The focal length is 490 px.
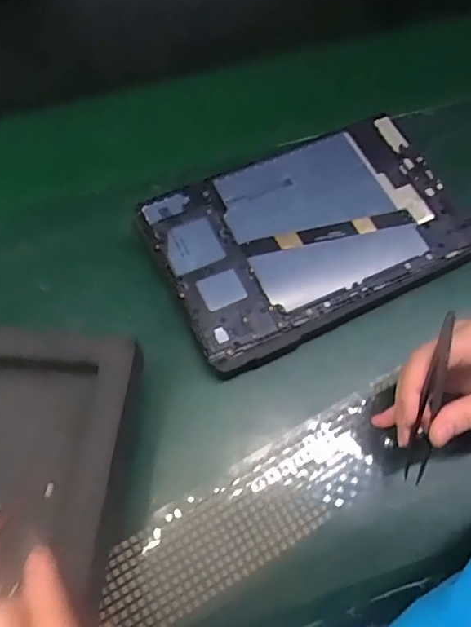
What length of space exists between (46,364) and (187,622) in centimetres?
18.2

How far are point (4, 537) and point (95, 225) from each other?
0.25 meters

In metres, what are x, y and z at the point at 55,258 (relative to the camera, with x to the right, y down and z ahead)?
(-0.146, -0.044, 0.407)

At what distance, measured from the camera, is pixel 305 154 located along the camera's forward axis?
42.5cm

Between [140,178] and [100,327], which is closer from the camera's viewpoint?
[100,327]

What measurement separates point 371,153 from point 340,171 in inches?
1.24

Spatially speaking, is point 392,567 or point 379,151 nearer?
point 392,567

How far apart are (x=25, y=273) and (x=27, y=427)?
0.508ft

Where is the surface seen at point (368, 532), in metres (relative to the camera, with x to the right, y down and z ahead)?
(0.089, 0.146, 0.321)

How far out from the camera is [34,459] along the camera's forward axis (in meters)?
0.29

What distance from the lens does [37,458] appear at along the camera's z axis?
0.942 feet

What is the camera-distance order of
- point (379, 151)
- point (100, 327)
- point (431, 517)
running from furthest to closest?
point (379, 151), point (100, 327), point (431, 517)

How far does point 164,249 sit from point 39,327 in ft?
0.38

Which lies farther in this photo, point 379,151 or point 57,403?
point 379,151

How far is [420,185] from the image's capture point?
0.41 metres

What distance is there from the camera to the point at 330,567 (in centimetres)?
31.1

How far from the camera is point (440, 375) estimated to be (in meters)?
0.31

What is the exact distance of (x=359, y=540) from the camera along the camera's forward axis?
0.32m

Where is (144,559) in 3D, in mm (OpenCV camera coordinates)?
(-59, 159, 311)

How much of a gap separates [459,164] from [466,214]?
2.47 inches

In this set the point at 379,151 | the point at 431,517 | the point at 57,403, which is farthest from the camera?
the point at 379,151

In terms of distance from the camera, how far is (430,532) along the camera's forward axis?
32.4 centimetres

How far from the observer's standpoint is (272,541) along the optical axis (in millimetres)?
317
